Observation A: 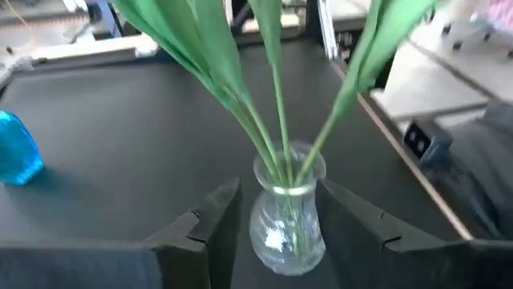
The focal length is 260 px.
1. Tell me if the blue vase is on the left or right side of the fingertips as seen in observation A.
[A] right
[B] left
[B]
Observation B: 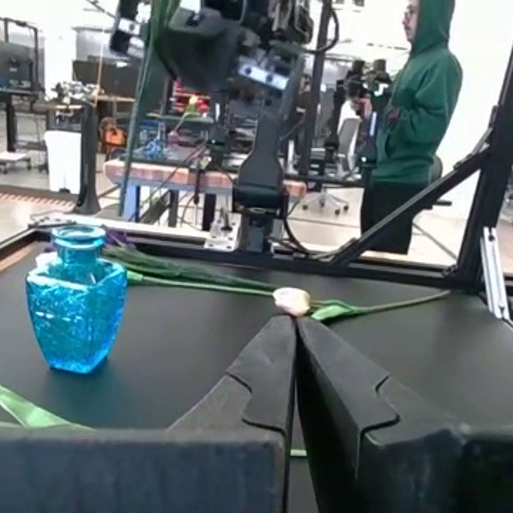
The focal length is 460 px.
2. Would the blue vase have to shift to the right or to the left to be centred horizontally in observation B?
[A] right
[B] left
[A]
